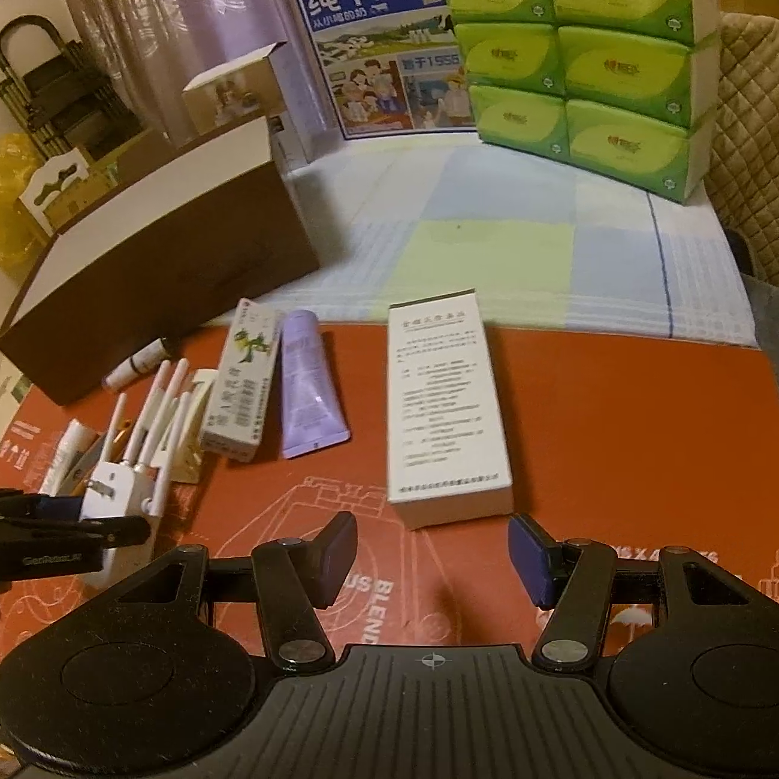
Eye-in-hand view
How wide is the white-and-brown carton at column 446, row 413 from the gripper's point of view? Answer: Approximately 6.0cm.
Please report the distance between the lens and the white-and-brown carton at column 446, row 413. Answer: Approximately 23.2cm.
